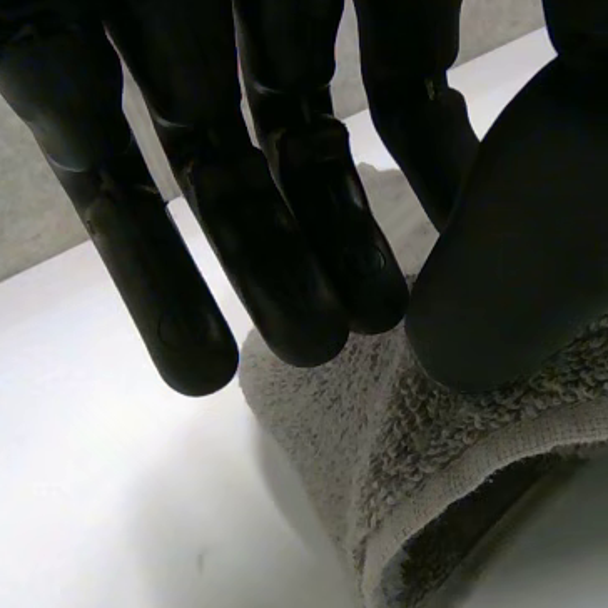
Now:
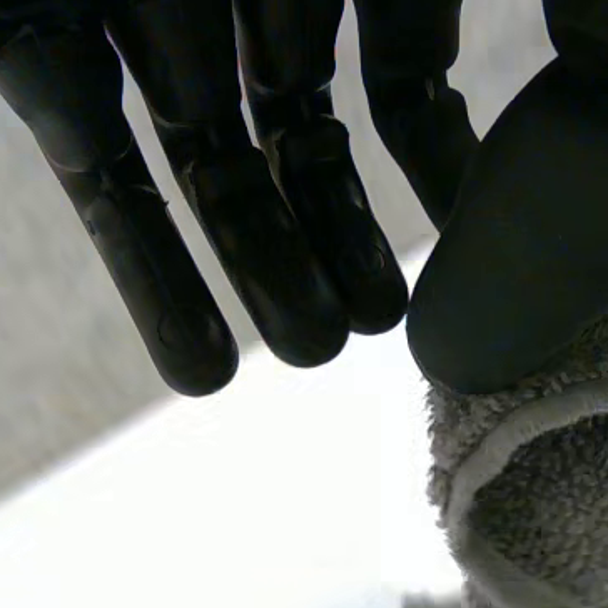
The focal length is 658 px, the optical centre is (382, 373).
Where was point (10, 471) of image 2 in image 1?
out of view
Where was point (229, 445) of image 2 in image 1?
[43, 326]
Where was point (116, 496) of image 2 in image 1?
out of view
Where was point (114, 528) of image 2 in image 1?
out of view
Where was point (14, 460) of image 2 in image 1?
out of view
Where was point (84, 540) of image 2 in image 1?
out of view
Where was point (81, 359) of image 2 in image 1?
out of view
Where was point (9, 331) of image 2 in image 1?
out of view
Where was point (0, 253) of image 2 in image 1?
out of view
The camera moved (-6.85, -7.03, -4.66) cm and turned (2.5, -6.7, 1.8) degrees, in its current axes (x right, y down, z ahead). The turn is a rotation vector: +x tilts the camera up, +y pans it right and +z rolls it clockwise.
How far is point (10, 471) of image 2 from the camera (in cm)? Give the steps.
Same point in image 1: out of view, so can't triangulate
Depth by eye ≈ 64.8 cm
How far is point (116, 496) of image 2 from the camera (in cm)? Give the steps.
Same point in image 1: out of view, so can't triangulate
Depth by eye ≈ 58.2 cm
